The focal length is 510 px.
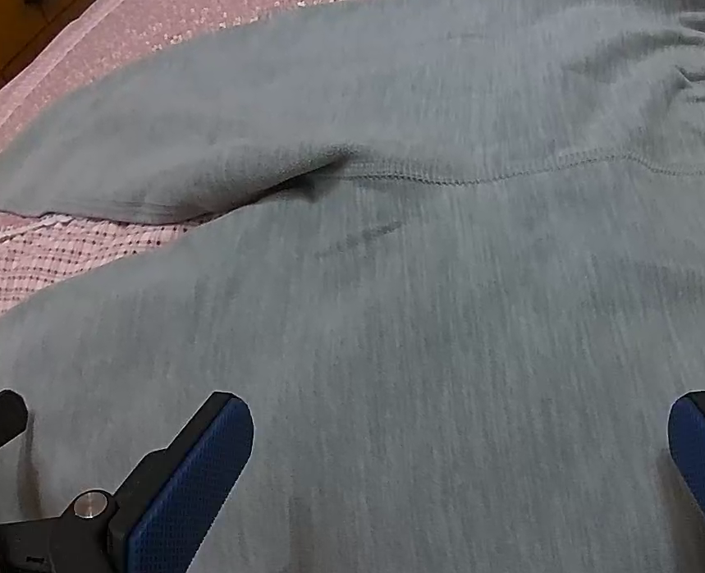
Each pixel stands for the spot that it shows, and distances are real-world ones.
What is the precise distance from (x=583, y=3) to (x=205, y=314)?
270 mm

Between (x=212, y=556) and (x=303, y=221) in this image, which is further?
(x=303, y=221)

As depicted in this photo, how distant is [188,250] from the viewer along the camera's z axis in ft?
0.676

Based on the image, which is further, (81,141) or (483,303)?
(81,141)

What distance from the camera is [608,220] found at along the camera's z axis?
150 millimetres

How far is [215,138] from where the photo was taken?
0.270 metres

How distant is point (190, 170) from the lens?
237mm

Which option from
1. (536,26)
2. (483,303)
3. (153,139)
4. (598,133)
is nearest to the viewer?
(483,303)

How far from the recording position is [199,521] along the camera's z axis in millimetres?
87

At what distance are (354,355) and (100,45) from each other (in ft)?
1.890

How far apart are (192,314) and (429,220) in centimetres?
9.5

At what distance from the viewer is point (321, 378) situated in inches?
6.06

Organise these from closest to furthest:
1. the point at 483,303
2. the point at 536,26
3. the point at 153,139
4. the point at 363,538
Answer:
the point at 363,538 < the point at 483,303 < the point at 536,26 < the point at 153,139

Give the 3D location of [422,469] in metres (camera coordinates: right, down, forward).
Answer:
(0.017, 0.049, 0.129)

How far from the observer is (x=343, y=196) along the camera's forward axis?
7.49 inches

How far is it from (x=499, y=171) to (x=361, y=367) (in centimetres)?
9.0

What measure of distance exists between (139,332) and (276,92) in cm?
16.2

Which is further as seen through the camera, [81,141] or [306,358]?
[81,141]

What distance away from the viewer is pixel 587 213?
154 mm

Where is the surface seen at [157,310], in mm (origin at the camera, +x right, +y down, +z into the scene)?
(-79, 11, 193)

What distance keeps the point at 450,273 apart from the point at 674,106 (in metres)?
0.133

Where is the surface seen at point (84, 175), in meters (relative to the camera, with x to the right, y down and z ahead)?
(-0.190, -0.070, 0.310)

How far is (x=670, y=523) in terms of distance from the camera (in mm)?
97
